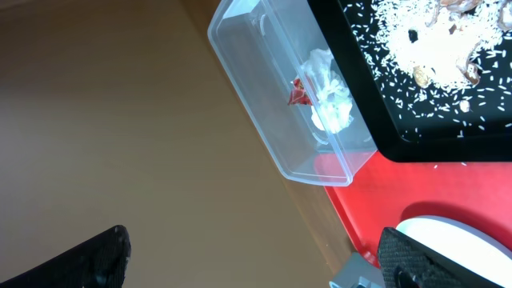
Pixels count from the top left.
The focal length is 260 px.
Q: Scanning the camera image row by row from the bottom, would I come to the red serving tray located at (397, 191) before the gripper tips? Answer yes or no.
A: no
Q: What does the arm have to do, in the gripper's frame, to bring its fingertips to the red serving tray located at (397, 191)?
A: right 24.0 centimetres / down 18.4 centimetres / forward 29.2 centimetres
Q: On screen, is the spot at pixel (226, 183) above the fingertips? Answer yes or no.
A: yes
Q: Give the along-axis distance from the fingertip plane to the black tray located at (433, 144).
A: 23.6 centimetres
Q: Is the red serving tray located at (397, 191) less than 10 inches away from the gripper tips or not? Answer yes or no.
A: no
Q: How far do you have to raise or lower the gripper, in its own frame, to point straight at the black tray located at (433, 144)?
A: down 7.0 centimetres
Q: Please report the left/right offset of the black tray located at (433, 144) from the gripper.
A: right 23.4 centimetres
